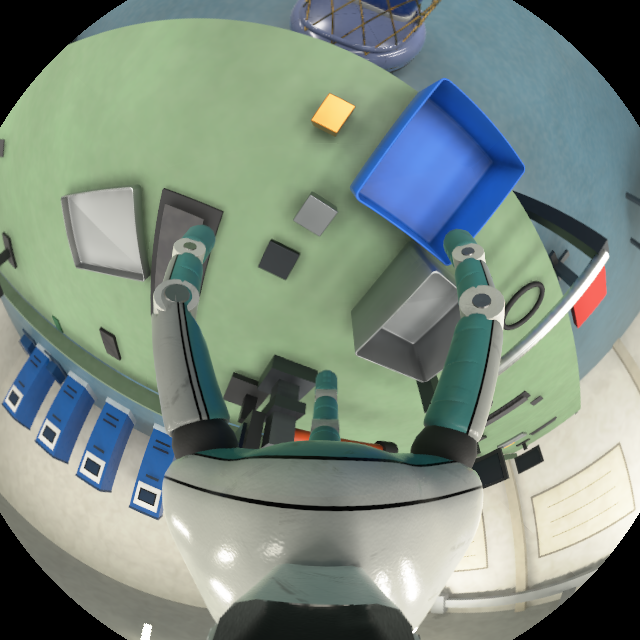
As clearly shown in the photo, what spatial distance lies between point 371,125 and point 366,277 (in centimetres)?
27.7

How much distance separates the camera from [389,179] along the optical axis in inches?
11.71

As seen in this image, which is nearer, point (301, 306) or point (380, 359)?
point (380, 359)

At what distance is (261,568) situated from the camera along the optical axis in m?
0.02

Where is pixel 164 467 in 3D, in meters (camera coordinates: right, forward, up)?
(-3.121, 3.063, -2.961)

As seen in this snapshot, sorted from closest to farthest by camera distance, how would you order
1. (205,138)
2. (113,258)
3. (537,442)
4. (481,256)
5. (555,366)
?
(481,256) < (205,138) < (113,258) < (555,366) < (537,442)

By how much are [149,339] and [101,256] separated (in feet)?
1.00

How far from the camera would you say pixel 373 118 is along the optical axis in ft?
0.77

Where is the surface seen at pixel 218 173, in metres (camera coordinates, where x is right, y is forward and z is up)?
(-0.170, 0.295, 0.245)

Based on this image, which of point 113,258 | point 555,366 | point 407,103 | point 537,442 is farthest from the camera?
point 537,442

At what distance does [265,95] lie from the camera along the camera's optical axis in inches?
8.32

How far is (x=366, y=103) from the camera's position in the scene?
0.22 m

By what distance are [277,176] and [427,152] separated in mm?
245

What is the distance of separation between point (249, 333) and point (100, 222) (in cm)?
49.2

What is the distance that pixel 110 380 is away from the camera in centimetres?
67.1

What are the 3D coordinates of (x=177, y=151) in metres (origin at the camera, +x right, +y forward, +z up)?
(-0.248, 0.257, 0.293)

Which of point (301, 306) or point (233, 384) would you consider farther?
point (233, 384)

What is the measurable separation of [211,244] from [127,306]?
63.3 centimetres

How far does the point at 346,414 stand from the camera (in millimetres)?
795

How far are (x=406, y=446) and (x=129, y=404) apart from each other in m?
4.84

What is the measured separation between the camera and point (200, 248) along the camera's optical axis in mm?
91

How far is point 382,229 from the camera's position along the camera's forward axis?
358 millimetres
